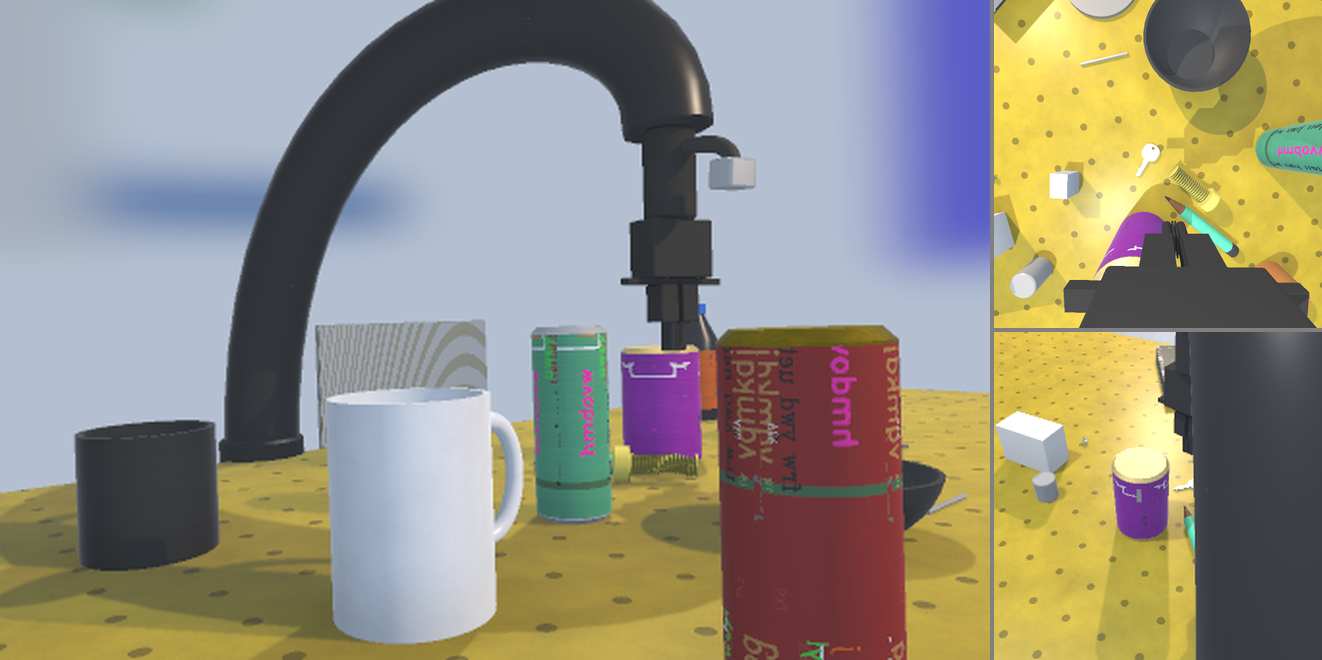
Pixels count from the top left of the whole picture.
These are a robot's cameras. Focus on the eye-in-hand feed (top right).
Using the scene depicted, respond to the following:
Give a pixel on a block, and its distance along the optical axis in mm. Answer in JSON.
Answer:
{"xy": [1064, 184], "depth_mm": 209}

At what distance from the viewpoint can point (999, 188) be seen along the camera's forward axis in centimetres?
24.2

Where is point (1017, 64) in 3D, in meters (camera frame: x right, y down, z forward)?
(-0.190, -0.135, 0.228)

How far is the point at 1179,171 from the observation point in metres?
0.217

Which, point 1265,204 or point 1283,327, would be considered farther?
point 1265,204

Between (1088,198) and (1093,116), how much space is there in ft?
0.382

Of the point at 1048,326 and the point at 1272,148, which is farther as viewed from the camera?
the point at 1048,326

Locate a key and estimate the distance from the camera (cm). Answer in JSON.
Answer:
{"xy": [1148, 156], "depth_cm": 23.3}

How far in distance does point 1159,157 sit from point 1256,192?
0.481ft

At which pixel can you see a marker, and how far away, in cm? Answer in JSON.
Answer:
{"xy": [1205, 228], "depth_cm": 22.7}

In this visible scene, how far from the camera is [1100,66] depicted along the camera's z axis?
0.746 ft

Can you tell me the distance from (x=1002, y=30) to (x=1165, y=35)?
0.218 metres

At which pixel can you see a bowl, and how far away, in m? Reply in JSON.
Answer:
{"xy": [1196, 41], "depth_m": 0.220}

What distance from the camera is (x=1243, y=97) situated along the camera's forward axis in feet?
0.752

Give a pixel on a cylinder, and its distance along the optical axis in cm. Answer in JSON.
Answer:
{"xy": [1031, 277], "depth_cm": 21.5}

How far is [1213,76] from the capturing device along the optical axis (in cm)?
21.4

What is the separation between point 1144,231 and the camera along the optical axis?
18.3 cm

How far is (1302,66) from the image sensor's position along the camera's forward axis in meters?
0.225

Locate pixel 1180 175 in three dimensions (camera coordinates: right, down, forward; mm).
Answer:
(29, 15, 216)

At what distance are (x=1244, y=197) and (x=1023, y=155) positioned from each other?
1.052ft

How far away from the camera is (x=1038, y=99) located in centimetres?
23.1

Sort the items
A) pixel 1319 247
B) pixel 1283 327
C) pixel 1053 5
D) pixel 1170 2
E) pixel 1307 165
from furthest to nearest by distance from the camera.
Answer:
pixel 1319 247, pixel 1053 5, pixel 1170 2, pixel 1307 165, pixel 1283 327

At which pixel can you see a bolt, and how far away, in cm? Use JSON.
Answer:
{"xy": [1196, 189], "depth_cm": 21.7}
